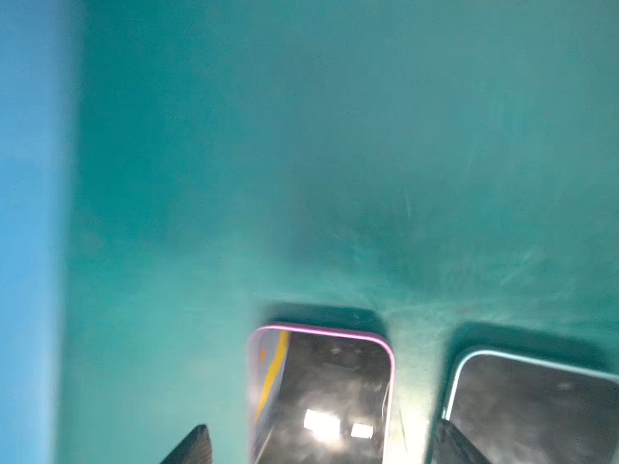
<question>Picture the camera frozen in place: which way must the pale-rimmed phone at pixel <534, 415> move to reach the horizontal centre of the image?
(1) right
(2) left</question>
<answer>(2) left</answer>
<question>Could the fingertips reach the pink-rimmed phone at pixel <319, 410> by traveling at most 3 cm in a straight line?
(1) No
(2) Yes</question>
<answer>(1) No</answer>
